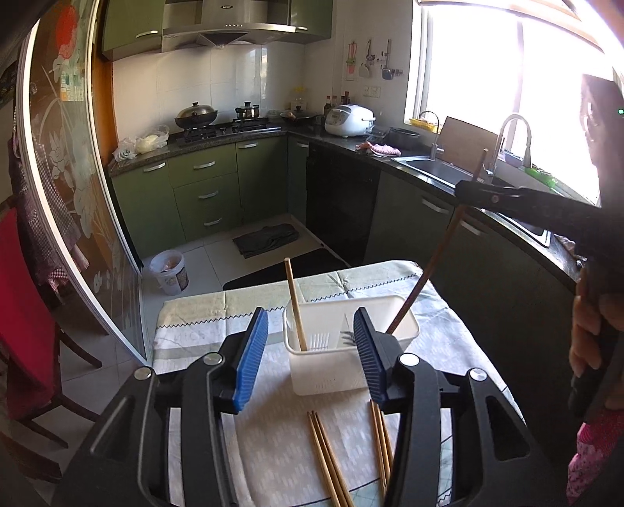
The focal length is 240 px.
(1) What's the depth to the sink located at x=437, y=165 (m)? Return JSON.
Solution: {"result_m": 1.14}
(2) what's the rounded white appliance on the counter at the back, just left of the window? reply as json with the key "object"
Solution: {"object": "rice cooker"}
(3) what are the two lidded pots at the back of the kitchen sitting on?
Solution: on the gas stove
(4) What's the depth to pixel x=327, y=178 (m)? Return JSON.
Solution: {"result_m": 1.39}
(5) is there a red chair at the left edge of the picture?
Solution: yes, there's a red chair on the left side.
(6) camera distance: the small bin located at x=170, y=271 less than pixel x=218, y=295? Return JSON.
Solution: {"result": false}
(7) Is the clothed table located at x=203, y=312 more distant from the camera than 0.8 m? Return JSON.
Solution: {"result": false}
